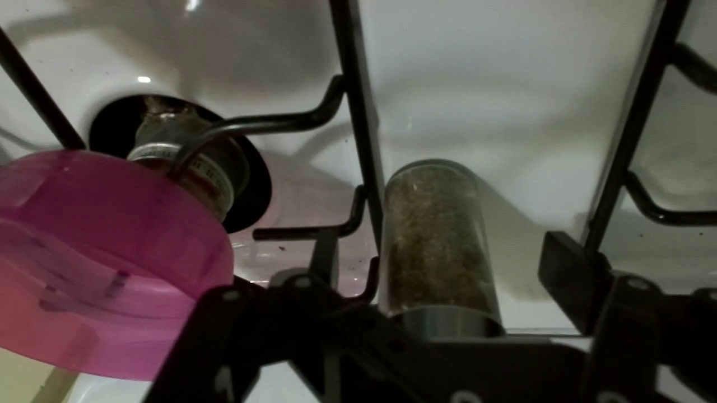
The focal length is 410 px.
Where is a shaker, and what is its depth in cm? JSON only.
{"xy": [437, 241], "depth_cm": 14.7}
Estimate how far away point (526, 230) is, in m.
0.22
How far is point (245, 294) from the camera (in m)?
0.11
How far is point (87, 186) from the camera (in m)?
0.14
